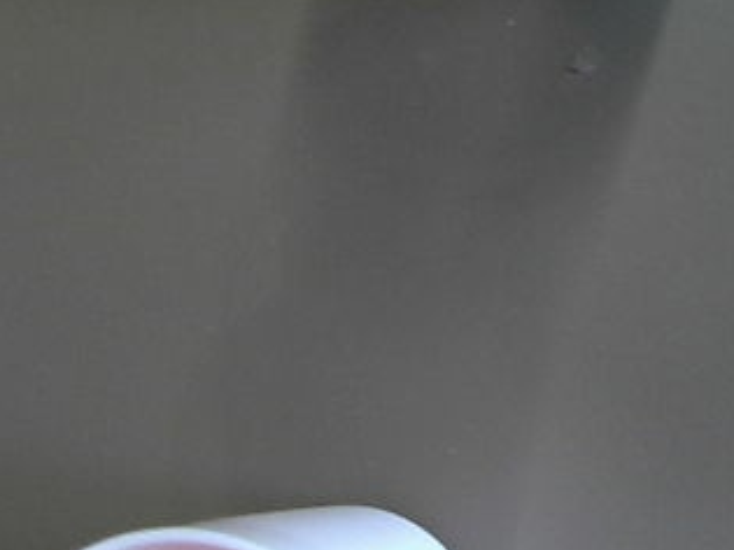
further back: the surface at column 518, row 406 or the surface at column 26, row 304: surface at column 26, row 304
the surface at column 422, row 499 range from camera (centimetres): 23.5
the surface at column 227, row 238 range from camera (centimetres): 25.1
